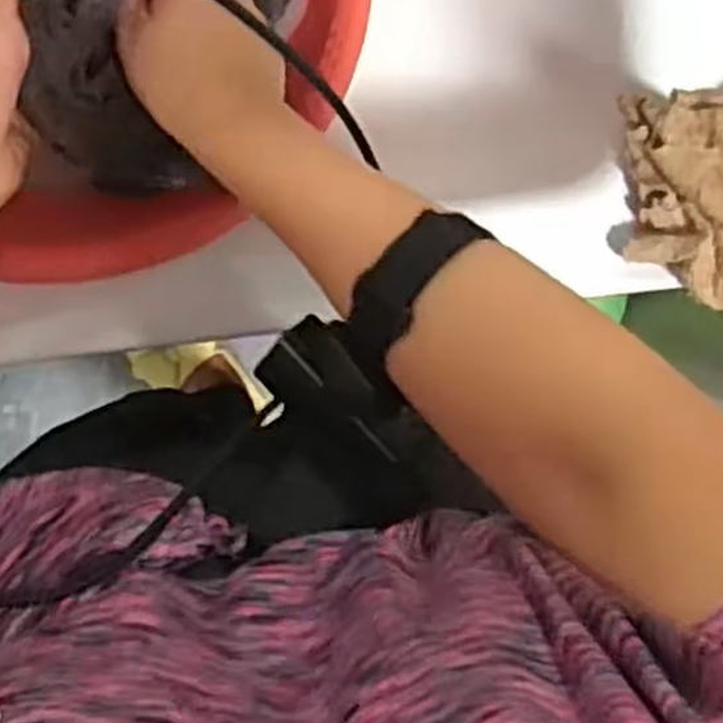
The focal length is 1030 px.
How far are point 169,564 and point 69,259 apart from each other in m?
0.218

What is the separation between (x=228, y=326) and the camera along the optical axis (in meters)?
0.564

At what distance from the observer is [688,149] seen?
21.96 inches

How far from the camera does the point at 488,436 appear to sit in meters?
0.390

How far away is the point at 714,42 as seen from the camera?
583mm

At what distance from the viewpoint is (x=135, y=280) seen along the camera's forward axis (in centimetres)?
56.9

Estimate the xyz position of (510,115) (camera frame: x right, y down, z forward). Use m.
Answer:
(0.097, -0.160, 0.651)

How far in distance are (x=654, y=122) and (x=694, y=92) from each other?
45 mm

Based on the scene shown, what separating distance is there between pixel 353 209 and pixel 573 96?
0.921ft

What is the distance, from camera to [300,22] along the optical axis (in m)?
0.604

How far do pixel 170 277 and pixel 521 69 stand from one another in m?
0.259

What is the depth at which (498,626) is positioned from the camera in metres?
0.326

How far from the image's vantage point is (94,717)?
1.011ft

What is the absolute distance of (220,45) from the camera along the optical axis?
0.433 metres

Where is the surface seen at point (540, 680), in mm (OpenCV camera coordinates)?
(49, 85, 304)

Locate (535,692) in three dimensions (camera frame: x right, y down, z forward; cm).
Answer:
(4.6, 8.6, 29.8)
